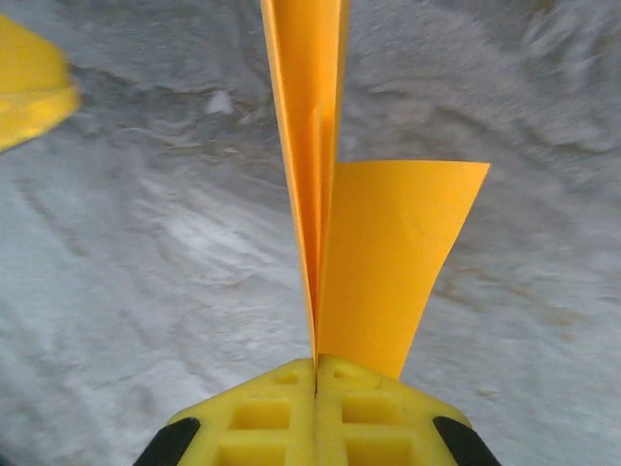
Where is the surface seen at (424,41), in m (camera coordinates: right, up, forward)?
(0.064, 0.108, 0.212)

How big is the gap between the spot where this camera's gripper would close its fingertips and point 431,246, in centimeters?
12.1

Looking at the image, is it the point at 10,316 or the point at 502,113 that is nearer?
the point at 502,113

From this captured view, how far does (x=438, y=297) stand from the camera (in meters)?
0.193

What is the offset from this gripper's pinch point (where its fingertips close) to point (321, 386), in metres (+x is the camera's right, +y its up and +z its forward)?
(0.001, 0.005, -0.019)

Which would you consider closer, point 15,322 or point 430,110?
point 430,110

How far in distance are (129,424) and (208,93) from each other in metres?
0.241

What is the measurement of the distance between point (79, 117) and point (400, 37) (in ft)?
0.909

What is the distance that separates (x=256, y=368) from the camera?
23.0cm

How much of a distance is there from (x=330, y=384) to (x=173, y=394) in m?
0.216

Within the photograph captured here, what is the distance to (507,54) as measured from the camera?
0.193 metres

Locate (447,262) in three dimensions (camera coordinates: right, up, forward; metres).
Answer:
(0.069, -0.015, 0.193)

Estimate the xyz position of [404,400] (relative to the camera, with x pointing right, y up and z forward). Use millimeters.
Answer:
(17, -31, 69)

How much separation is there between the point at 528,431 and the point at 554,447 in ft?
0.036

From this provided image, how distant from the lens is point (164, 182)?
278 mm

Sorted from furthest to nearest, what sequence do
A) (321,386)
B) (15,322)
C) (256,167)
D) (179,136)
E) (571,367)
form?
(15,322) → (179,136) → (256,167) → (571,367) → (321,386)

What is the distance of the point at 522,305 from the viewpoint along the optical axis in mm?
178

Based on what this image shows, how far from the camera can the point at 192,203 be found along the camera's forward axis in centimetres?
26.5

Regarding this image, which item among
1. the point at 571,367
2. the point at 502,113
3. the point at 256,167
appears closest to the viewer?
the point at 571,367

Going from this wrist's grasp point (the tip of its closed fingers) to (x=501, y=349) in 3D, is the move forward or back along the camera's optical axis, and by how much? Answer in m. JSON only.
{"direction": "forward", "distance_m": 0.086}

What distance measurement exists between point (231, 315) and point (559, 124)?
0.684 ft

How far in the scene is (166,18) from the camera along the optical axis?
29.8 cm

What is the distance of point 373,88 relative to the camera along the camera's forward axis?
0.725ft

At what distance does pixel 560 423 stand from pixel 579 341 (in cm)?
3.8

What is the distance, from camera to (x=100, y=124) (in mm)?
314

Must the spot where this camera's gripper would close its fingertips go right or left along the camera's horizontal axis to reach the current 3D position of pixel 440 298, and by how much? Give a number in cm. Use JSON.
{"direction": "right", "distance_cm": 6.4}

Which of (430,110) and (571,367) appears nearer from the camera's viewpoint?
(571,367)
